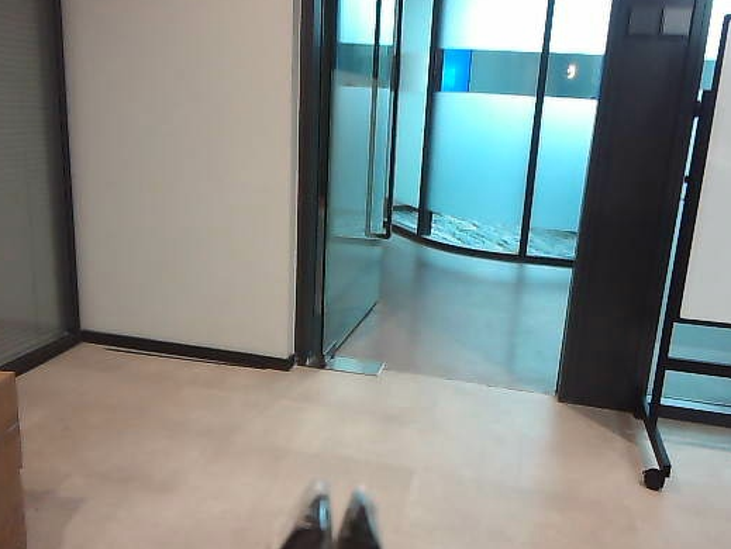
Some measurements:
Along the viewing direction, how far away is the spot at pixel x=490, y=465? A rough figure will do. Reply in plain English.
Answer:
It's about 7 ft away.
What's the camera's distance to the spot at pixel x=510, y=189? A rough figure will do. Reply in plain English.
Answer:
About 14 ft from the camera.
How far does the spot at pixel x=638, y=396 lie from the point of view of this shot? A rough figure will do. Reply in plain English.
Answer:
Close to 8 ft.
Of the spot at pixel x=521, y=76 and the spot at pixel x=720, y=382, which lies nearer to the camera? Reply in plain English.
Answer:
The spot at pixel x=720, y=382 is closest.
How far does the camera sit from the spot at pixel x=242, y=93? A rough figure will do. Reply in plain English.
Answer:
About 8 ft from the camera.
